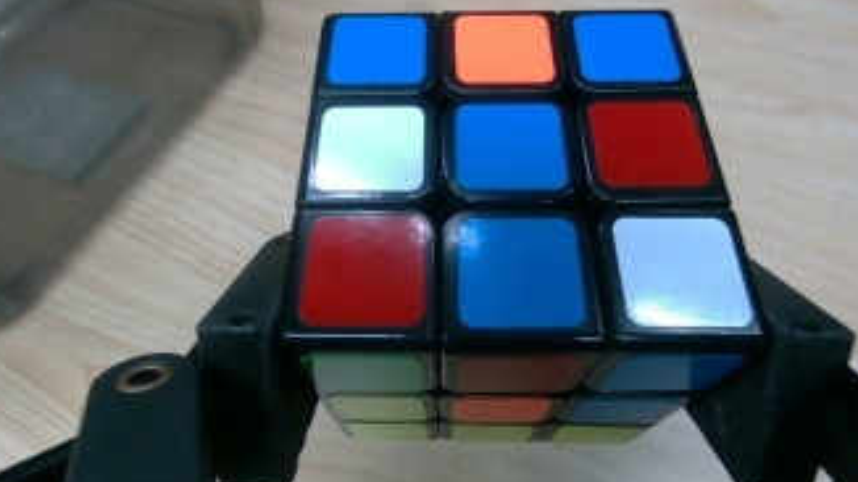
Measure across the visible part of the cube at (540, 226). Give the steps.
Physical size: about 5.8 cm
Edges: (293, 226), (738, 226)
Apparent size = 738 - 293 = 445 px
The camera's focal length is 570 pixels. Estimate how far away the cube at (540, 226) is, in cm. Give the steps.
Distance = focal length * physical size / apparent size = 570 * 5.8 / 445 = 7.4 cm
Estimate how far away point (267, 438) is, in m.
0.072
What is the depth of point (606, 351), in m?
0.068
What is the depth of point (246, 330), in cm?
6.8
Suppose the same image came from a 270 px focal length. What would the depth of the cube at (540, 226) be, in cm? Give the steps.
Distance = focal length * physical size / apparent size = 270 * 5.8 / 445 = 3.5 cm
